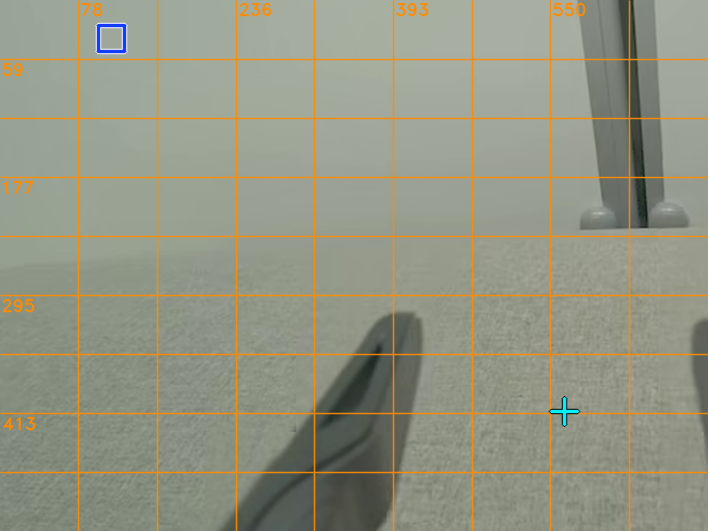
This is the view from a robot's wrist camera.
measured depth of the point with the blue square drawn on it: 82.6 cm.
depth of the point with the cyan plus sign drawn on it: 24.9 cm.
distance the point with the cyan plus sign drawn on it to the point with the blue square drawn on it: 71.9 cm.
